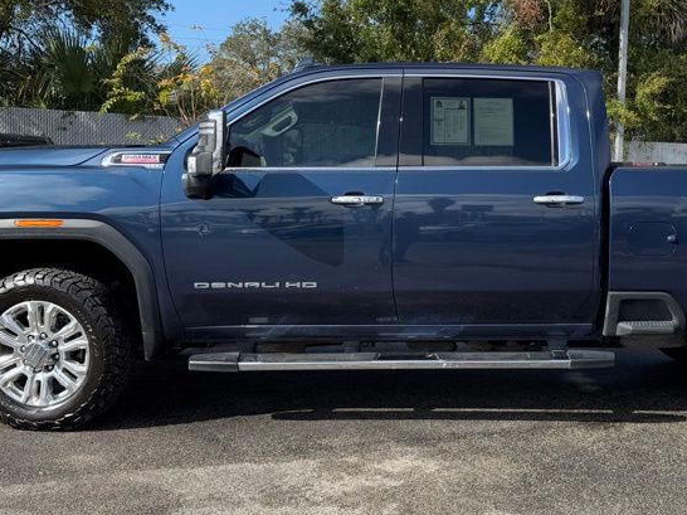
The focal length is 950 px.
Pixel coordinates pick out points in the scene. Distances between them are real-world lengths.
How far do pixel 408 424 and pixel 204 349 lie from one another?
1.22 metres

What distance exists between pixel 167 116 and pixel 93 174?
1390 centimetres

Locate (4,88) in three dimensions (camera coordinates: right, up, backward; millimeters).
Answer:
(-6722, 3394, -19788)

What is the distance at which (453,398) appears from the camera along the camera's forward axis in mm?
5941

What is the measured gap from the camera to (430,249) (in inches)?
199

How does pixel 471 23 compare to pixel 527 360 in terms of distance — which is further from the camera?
pixel 471 23

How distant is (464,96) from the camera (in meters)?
5.30

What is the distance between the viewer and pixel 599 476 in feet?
14.8

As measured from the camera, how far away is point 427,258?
16.6 feet

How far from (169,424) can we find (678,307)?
293cm

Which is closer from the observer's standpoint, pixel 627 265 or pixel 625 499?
pixel 625 499

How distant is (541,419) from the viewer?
5466 mm

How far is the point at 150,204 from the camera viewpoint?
519cm

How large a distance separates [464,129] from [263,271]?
1360mm

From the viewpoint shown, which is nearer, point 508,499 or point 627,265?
point 508,499

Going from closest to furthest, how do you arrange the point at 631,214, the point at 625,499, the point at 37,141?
the point at 625,499
the point at 631,214
the point at 37,141

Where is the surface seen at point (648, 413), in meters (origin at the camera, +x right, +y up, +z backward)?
(1.85, -0.95, -5.60)

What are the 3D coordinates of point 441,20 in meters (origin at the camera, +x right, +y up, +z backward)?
(1.81, 4.40, -17.35)

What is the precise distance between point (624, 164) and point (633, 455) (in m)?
1.63

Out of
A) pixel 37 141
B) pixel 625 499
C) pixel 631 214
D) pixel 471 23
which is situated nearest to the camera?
pixel 625 499

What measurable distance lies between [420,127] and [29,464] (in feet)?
8.64

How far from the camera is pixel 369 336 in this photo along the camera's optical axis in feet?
17.3

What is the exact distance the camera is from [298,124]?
530 centimetres
